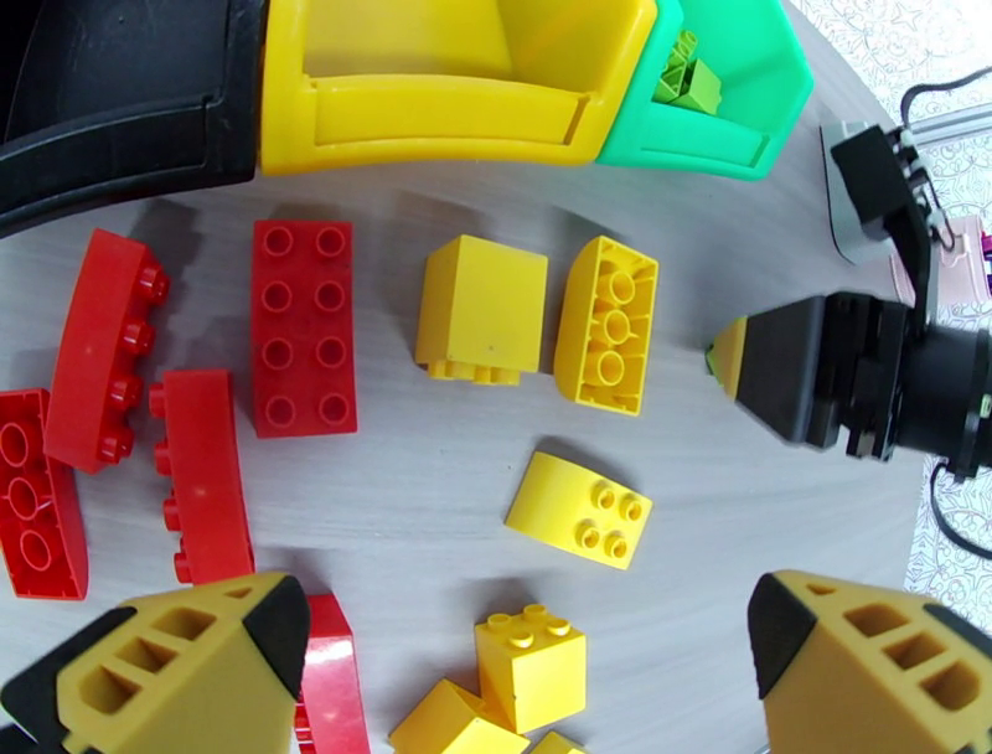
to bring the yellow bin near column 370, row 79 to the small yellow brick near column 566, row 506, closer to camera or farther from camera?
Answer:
Farther.
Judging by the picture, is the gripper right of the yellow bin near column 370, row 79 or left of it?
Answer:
Right.
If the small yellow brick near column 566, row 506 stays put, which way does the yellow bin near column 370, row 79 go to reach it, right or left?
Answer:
Right.
